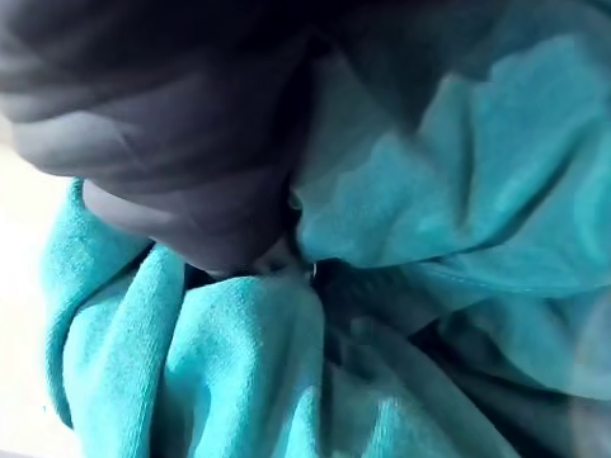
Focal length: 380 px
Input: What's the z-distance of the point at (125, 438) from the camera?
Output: About 0.064 m.
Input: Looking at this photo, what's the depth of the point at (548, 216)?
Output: About 0.065 m.
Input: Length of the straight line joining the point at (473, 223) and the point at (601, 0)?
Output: About 0.041 m.
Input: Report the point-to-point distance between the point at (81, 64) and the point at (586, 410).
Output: About 0.111 m.
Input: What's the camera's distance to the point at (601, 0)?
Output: About 0.065 m.
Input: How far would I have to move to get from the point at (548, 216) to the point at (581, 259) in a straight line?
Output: About 0.009 m.
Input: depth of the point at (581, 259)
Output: About 0.066 m.
